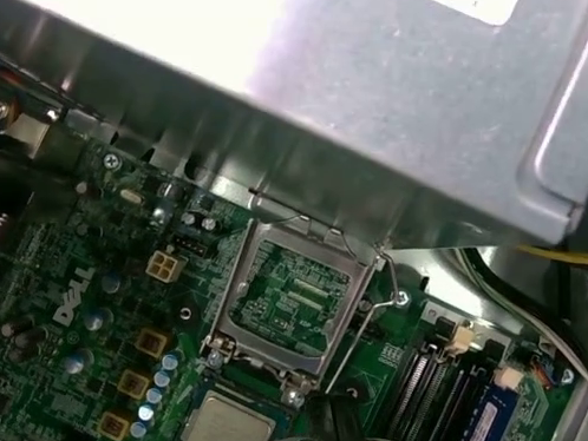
### Now find how far point column 385, row 241 is from point column 253, row 195. In millimeters, please. No need to be exact.
70 mm

### How far away does point column 385, row 241 sit from the point where this was shot, in millimeters? No need to be exact.
153 mm

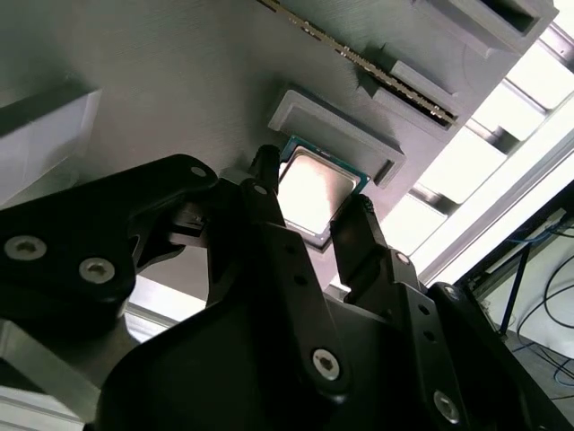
### Now find how far point column 508, row 307 is from point column 473, row 30. In millimeters, please. No need to be exact.
1087 mm

### How far away does point column 106, row 43 sit from the point where this was shot, in millimeters? No need to be exact.
137 mm

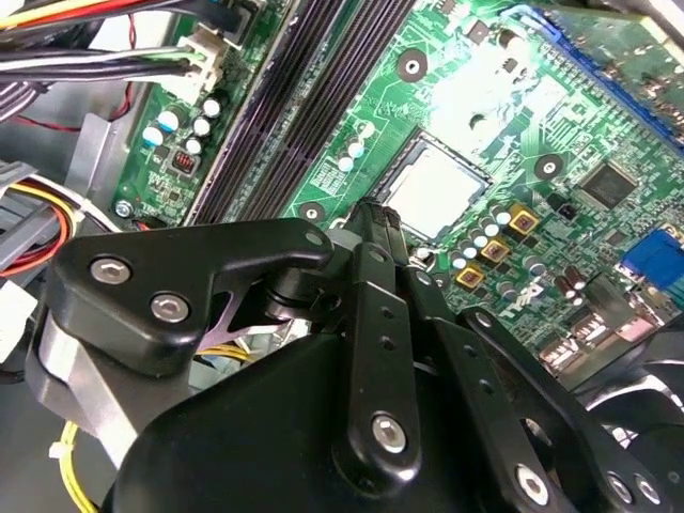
### Now find how far point column 504, row 273 is from point column 679, row 250. In millimeters, please. No need to be exact.
77 mm

### How far away does point column 617, row 406 sit from the point where this was shot, in millimeters? No need to be exact.
177 mm

